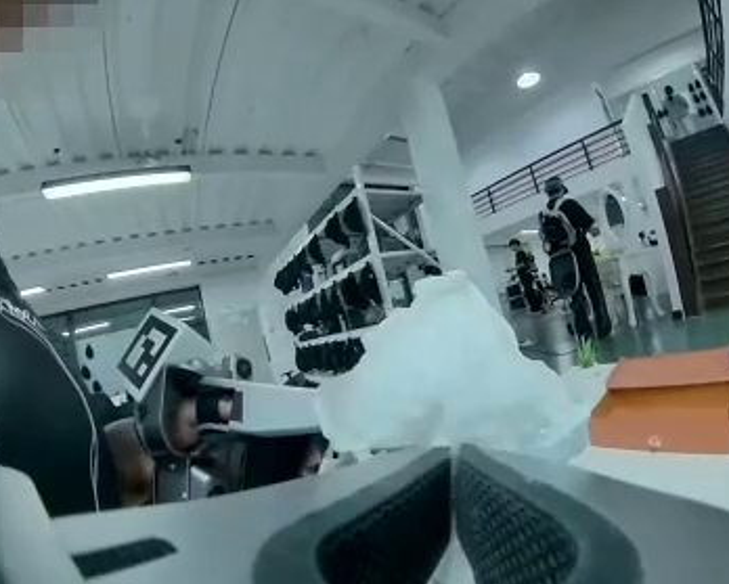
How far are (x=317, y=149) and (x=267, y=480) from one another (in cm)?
332.2

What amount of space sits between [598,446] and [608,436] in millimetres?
32

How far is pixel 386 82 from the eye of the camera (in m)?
2.21

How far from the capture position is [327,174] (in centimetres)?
330.7

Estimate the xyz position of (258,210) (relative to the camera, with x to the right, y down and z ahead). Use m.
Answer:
(-1.445, -1.079, 4.294)

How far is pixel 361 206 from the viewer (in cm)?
185.5

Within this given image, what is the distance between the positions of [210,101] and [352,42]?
3.591ft

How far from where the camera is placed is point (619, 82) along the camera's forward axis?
185.35 inches

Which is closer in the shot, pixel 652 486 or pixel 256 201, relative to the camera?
pixel 652 486

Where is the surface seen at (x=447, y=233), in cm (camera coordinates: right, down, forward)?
(51.2, -37.7, 193.2)

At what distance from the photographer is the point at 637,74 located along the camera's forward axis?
4269 millimetres

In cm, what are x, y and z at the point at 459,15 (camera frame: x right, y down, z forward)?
(47.2, -172.0, 152.2)

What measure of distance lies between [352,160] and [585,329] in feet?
9.09

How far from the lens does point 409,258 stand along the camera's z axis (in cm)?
214.9

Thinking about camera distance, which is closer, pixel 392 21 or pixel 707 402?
pixel 707 402

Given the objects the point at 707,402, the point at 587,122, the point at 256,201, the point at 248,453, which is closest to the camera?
the point at 248,453

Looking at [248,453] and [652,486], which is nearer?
[248,453]

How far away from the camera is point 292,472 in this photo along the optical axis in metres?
0.23

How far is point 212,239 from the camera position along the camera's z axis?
4.51m

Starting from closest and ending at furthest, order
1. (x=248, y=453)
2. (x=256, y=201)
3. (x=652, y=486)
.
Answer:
(x=248, y=453) < (x=652, y=486) < (x=256, y=201)

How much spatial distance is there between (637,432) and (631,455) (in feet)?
0.13

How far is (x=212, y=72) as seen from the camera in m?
1.84

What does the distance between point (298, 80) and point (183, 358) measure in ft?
8.17
